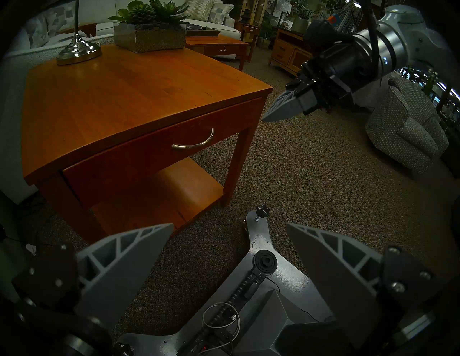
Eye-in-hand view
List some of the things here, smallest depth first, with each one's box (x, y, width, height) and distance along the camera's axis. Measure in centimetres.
1. wooden coffee table: [21, 44, 251, 199], 22.3 cm
2. potted succulent plant: [109, 0, 79, 53], 44.1 cm
3. wooden coffee table: [185, 34, 64, 37], 159.4 cm
4. dark tray: [187, 29, 33, 8], 170.4 cm
5. throw pillow: [208, 3, 26, 22], 243.5 cm
6. wooden cabinet: [268, 29, 44, 46], 261.0 cm
7. wooden cabinet: [240, 0, 28, 27], 299.1 cm

